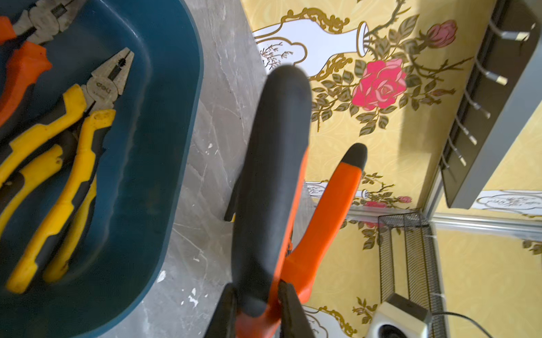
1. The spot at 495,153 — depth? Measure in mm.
Roughly 402 millimetres from the viewpoint.
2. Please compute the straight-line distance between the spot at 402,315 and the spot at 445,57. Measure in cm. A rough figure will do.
Around 48 centimetres.
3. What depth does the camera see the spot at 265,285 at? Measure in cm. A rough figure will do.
Roughly 7 centimetres from the viewpoint.
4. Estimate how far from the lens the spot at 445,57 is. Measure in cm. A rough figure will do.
Looks like 46 centimetres.
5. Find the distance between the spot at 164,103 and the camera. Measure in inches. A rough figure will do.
That's 8 inches.
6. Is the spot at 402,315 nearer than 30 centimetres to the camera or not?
yes
